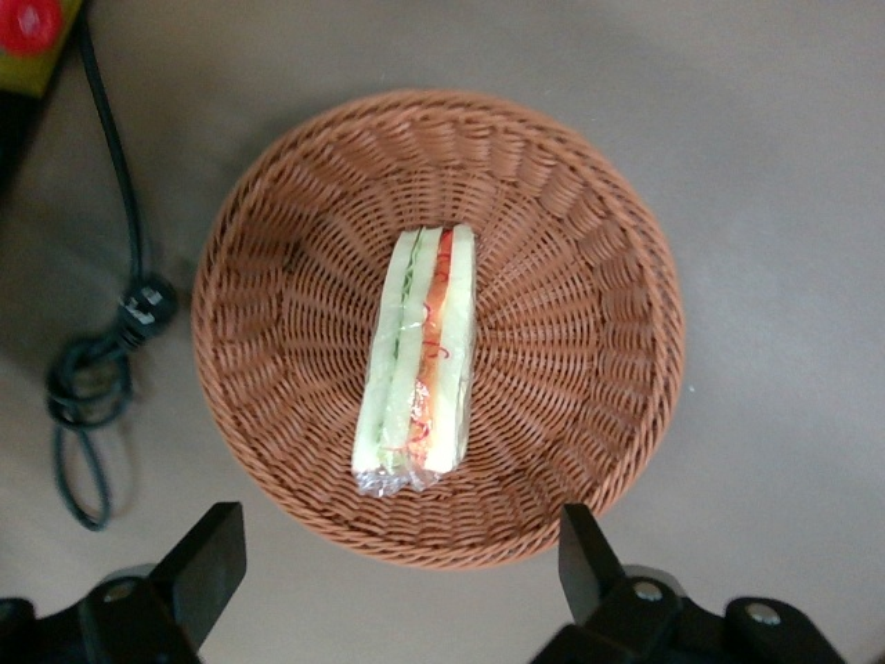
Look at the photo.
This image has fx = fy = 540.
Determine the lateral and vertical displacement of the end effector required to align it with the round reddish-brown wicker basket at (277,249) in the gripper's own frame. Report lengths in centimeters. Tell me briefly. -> Go 9.6cm left and 7.8cm up.
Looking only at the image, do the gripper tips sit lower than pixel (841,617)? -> No.
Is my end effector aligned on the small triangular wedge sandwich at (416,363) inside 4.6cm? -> Yes.
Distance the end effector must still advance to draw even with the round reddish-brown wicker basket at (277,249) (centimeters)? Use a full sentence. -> The along-axis distance from the fingertips to the round reddish-brown wicker basket at (277,249) works out to 19.8cm.
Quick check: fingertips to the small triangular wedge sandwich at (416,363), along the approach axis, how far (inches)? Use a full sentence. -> Along the tool axis, the small triangular wedge sandwich at (416,363) sits beyond the tool tip by 4.6in.
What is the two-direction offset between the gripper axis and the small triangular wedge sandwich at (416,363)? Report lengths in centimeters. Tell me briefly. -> The gripper should go 0.2cm left and 2.1cm up.
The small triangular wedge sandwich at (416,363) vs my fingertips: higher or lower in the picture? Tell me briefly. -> The small triangular wedge sandwich at (416,363) is higher in the picture.
